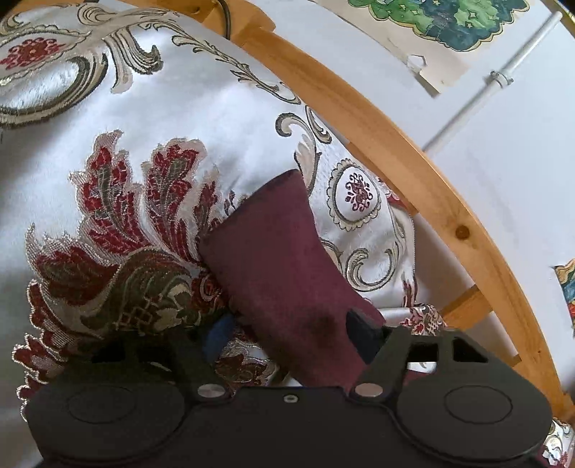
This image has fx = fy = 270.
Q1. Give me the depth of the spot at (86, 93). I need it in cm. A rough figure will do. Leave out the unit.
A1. 8

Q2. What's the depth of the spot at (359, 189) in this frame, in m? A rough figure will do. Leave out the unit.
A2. 0.24

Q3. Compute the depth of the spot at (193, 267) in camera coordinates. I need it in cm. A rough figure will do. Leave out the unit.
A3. 13

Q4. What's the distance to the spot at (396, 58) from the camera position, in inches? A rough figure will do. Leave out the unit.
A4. 12

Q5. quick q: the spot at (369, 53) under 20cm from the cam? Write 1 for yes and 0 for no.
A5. 0

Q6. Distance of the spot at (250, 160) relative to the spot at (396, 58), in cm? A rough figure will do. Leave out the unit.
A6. 31

